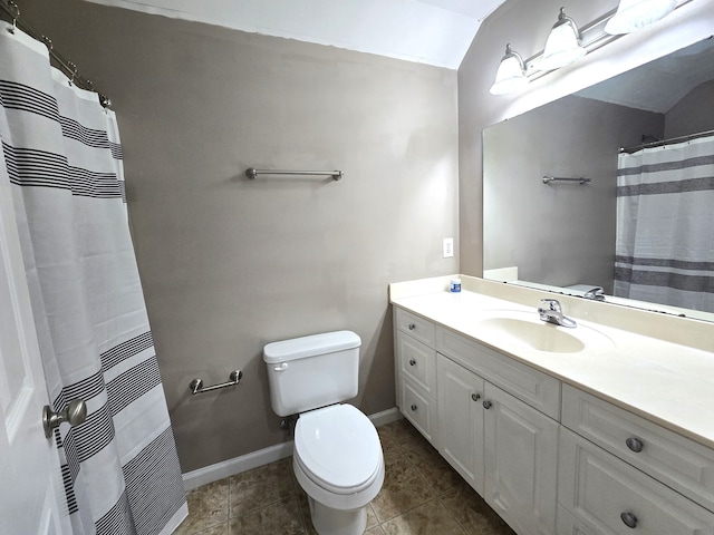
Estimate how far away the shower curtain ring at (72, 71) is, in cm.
115.8
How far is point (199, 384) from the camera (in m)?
1.488
